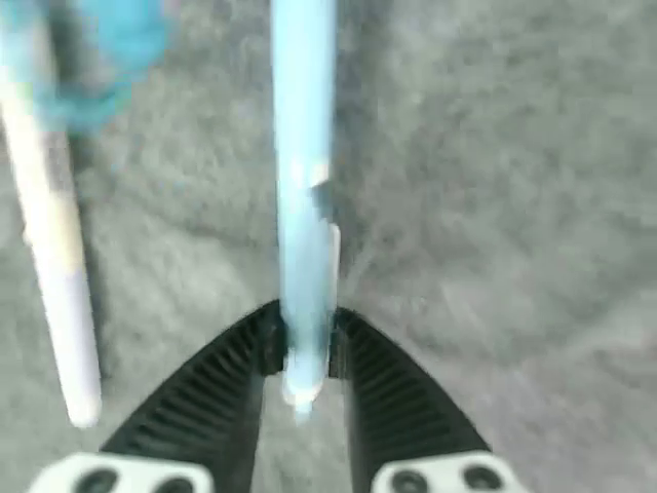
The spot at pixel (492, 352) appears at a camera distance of 6.5 in.
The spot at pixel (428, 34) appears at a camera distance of 4.6 in.
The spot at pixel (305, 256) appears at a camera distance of 4.4 in.
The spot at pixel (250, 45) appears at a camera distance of 4.7 in.
